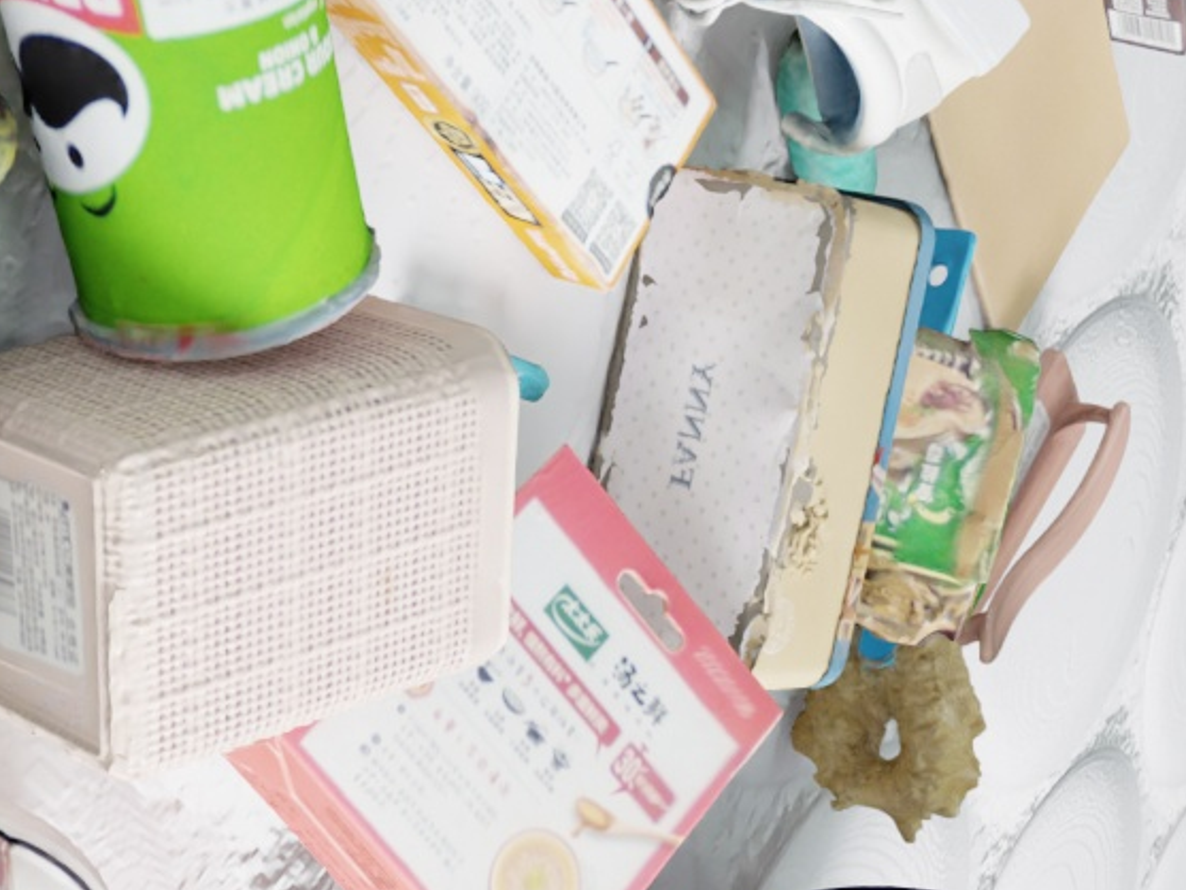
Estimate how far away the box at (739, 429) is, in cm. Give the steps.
Edges: (871, 199), (766, 690)
Real span across the line of sight ~ 16.7 cm
Span in pixels = sqrt((871 - 766)**2 + (690 - 199)**2) = 502 px
Focal length ~ 1950 px
Depth = focal length * real span / span in pixels = 1950 * 16.7 / 502 = 64.9 cm
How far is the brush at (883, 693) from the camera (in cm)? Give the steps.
Edges: (953, 232), (875, 811)
Real span across the line of sight ~ 24.2 cm
Span in pixels = sqrt((953 - 875)**2 + (811 - 232)**2) = 584 px
Depth = focal length * real span / span in pixels = 1950 * 24.2 / 584 = 80.8 cm
